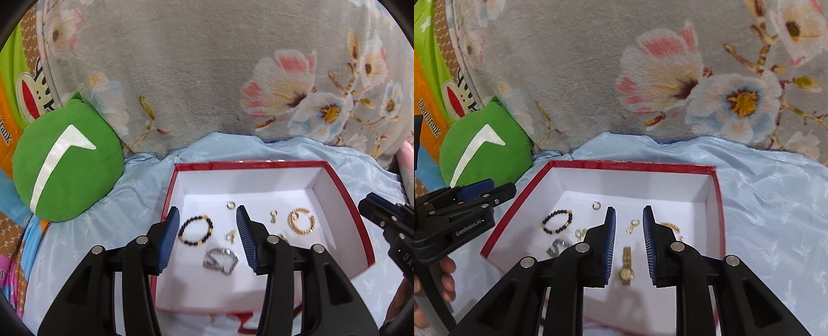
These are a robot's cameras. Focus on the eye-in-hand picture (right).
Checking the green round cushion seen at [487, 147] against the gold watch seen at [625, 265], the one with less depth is the gold watch.
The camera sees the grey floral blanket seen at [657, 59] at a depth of 27.6 centimetres.
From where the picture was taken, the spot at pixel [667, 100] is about 33.8 centimetres away.
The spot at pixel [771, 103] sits 25.3 centimetres from the camera.
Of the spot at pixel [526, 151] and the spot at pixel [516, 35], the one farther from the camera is the spot at pixel [526, 151].
